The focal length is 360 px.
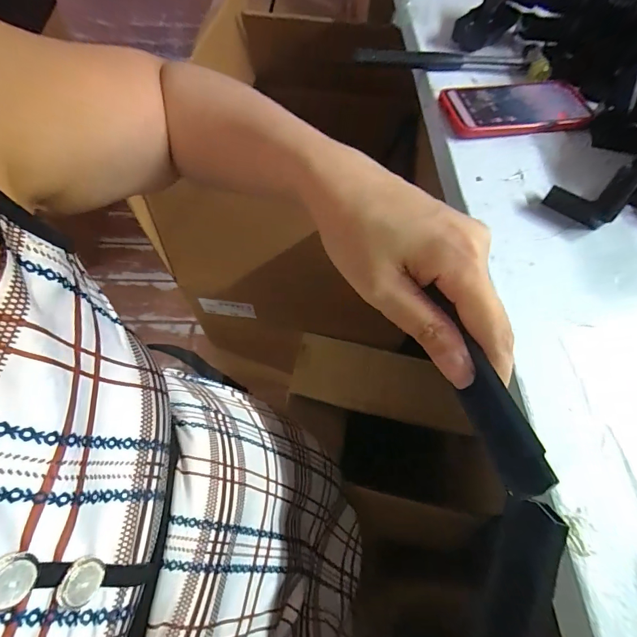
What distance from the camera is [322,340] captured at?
706 millimetres

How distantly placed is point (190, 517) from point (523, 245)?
363 mm

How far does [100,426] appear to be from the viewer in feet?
0.661

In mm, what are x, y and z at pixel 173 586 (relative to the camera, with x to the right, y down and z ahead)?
(-104, 192, 260)

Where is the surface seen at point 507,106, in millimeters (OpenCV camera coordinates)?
(209, -235, 402)

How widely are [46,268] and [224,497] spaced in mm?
221

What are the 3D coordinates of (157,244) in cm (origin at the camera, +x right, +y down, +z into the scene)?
(-23.9, -11.1, 53.9)

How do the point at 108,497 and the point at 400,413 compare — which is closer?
the point at 108,497

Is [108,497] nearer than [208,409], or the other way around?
[108,497]

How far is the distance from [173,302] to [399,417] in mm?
853

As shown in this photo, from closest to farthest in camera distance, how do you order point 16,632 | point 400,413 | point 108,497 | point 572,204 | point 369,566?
1. point 16,632
2. point 108,497
3. point 572,204
4. point 369,566
5. point 400,413

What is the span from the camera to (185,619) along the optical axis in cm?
25.8

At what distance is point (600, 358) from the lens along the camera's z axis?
0.276 meters

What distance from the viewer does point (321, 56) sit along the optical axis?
0.751 metres

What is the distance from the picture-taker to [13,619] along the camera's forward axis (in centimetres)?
15.8

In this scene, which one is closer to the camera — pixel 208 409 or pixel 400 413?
pixel 208 409

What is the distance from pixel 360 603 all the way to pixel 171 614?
373 mm

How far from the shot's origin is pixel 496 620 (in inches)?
5.82

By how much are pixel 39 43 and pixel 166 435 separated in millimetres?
251

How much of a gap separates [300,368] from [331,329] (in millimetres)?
95

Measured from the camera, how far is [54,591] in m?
0.172

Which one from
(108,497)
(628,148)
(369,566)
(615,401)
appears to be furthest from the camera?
(369,566)

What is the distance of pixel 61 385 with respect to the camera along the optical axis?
0.176 metres
